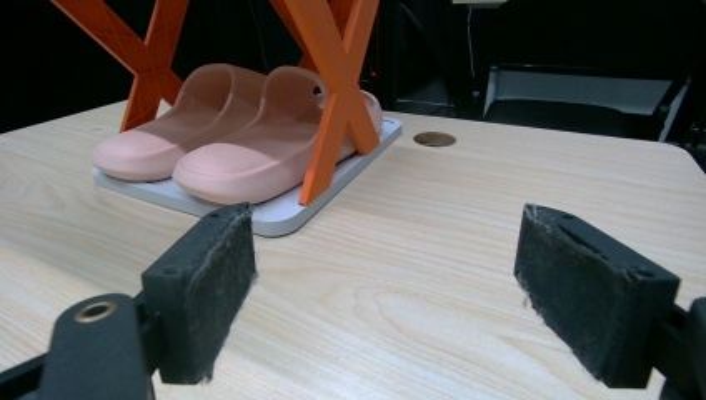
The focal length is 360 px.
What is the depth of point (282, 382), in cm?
16.6
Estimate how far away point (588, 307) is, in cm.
7.1
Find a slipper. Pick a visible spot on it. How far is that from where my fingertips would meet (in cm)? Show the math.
Where the fingertips would meet: pixel (381, 220), depth ≈ 11.2 cm
Slipper: pixel (135, 155), depth ≈ 31.6 cm
Forward = object depth − fingertip depth = 31.6 − 11.2 = 20.4 cm
Right of the fingertips ≈ -19.9 cm
Down from the fingertips ≈ -4.5 cm
Total distance = √(forward² + right² + down²) = √(20.4² + (-19.9)² + (-4.5)²) = 28.9 cm
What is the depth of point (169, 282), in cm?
6.2
